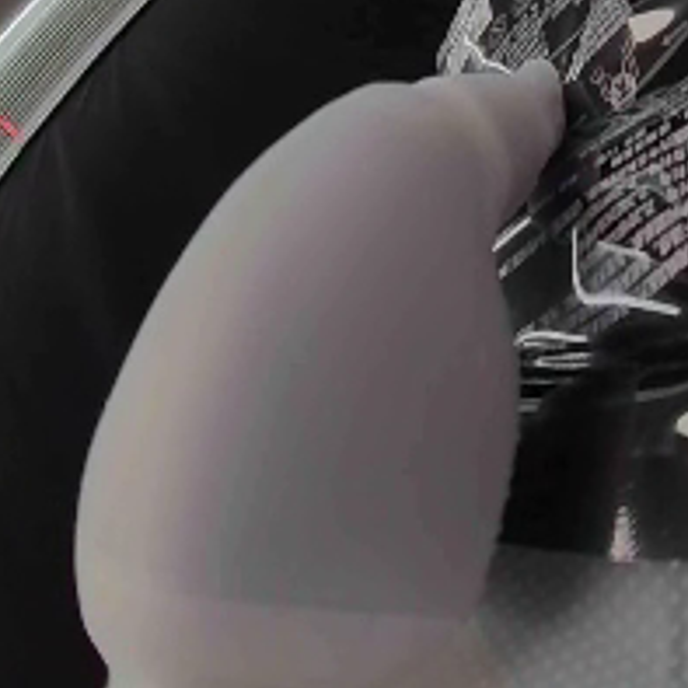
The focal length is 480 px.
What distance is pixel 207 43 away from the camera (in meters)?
1.08

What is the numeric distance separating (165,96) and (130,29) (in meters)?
0.38

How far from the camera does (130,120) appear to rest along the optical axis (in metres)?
1.05

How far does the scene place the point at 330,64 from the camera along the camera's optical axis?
3.036 ft

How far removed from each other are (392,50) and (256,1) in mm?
457

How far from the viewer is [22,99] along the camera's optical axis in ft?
3.60

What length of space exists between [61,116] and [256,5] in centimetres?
62.1

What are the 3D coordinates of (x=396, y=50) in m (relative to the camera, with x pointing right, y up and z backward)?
(0.101, 0.483, -0.887)

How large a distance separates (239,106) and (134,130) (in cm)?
29.0

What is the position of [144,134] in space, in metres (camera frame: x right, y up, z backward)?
(-0.480, 0.365, -1.021)

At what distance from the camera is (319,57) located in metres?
0.94

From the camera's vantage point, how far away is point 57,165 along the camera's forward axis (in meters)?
1.08

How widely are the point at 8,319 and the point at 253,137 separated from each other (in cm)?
64.4

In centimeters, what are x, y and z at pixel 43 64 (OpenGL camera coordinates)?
(-87.8, 55.7, -110.3)

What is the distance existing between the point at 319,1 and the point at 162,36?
47.8 cm

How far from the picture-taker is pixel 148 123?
103.3 cm

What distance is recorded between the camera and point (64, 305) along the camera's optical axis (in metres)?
0.90

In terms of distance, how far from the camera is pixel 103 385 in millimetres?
806
